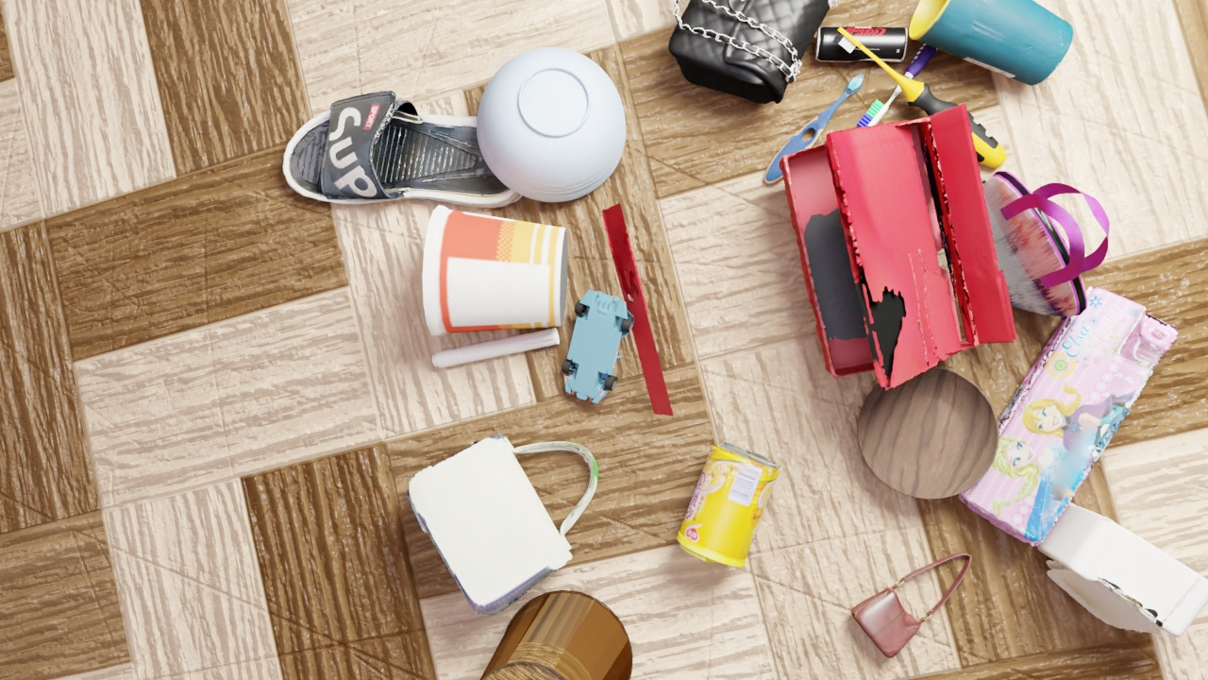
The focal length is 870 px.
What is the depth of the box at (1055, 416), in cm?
76.5
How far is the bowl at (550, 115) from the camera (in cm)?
82.4
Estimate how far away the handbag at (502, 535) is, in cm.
84.8
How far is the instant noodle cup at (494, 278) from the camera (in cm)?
82.8
